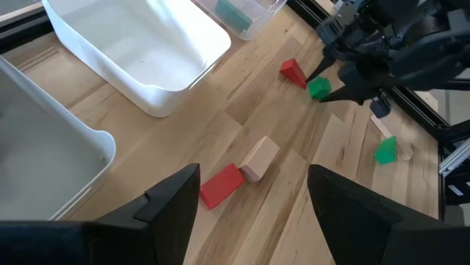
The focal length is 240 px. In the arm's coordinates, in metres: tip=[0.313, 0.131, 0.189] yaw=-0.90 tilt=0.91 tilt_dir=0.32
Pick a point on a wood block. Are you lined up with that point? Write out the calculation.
Wood block: pixel (261, 154)
Going straight down, the gripper lands at: (173, 227)
Offset right in the image ≈ 0.105 m
Offset up in the image ≈ 0.099 m
Image right, in the arm's axes = (cos(yaw), sin(yaw)) = (cos(-0.90), sin(-0.90)) = (0.622, -0.783)
Image up, in the arm's axes = (-sin(yaw), cos(yaw)) = (0.783, 0.622)
Move = offset right × image right + offset up × image up = 0.105 × (0.622, -0.783) + 0.099 × (0.783, 0.622) = (0.143, -0.021) m
Goal = tip + move = (0.313, 0.131) + (0.143, -0.021) = (0.456, 0.110) m
Distance to move = √(0.143² + (-0.021)²) = 0.145 m
Lined up (within 0.02 m)? 0.145 ≥ 0.02, so no
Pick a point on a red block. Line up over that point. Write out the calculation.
Red block: pixel (228, 180)
Going straight down, the gripper lands at: (173, 227)
Offset right in the image ≈ 0.061 m
Offset up in the image ≈ 0.060 m
Image right, in the arm's axes = (cos(yaw), sin(yaw)) = (cos(-0.90), sin(-0.90)) = (0.622, -0.783)
Image up, in the arm's axes = (-sin(yaw), cos(yaw)) = (0.783, 0.622)
Move = offset right × image right + offset up × image up = 0.061 × (0.622, -0.783) + 0.060 × (0.783, 0.622) = (0.085, -0.010) m
Goal = tip + move = (0.313, 0.131) + (0.085, -0.010) = (0.398, 0.121) m
Distance to move = √(0.085² + (-0.010)²) = 0.086 m
Lined up to begin with (within 0.02 m)? 0.086 ≥ 0.02, so no
